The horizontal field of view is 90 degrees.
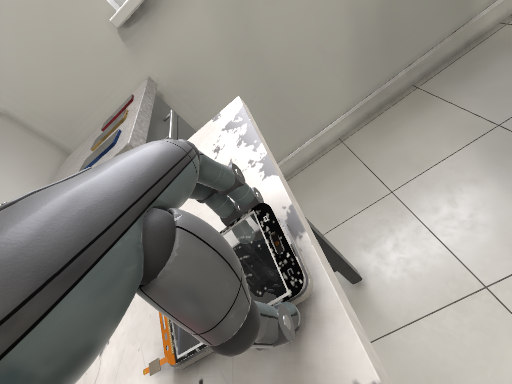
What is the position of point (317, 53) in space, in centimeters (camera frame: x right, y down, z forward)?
(25.3, -56.9, 105.5)

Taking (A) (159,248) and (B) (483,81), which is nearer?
(A) (159,248)

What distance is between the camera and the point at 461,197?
84.5 cm

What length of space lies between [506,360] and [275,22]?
1199mm

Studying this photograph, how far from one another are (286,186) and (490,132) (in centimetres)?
103.1

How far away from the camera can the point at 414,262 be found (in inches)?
32.41

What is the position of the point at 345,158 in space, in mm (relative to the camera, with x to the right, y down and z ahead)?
(429, -161, 1231)

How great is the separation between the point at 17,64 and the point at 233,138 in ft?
3.176

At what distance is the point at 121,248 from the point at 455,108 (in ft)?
4.345

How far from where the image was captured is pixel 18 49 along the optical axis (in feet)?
2.745

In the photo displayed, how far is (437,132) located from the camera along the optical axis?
1022mm

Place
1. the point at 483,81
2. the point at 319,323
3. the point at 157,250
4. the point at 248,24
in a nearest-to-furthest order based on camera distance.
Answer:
the point at 157,250, the point at 319,323, the point at 248,24, the point at 483,81

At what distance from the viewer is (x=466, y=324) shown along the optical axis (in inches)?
26.58

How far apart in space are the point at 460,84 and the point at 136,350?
1416mm

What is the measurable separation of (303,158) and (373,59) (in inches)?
21.13

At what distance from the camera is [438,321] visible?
711 mm

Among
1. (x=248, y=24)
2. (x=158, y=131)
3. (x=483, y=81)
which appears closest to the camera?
(x=158, y=131)

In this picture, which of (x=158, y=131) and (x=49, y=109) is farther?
(x=49, y=109)

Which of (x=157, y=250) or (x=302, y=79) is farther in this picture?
(x=302, y=79)

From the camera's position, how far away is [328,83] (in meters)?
1.147

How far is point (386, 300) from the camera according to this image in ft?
2.664

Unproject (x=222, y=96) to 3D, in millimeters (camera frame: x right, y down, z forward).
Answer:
(-141, -401, 1078)

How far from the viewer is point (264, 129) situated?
121.9 cm
